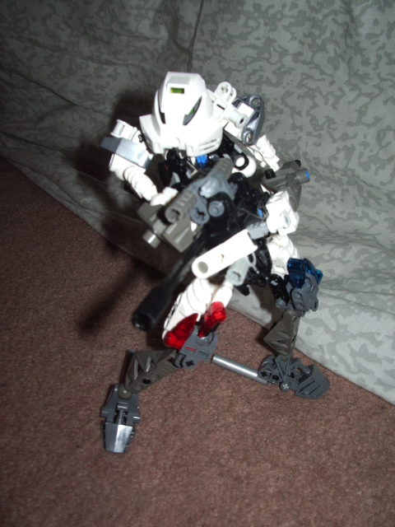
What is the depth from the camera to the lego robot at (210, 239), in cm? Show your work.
Opposite edges: (195, 74), (112, 452)
Real size parallel to the image plane: about 21.9 cm
Size in the image = sqrt((195 - 112)^2 + (452 - 74)^2) = 387 px
Focal length: about 530 px
Depth = focal length * real size / size in the image = 530 * 21.9 / 387 = 30.0 cm
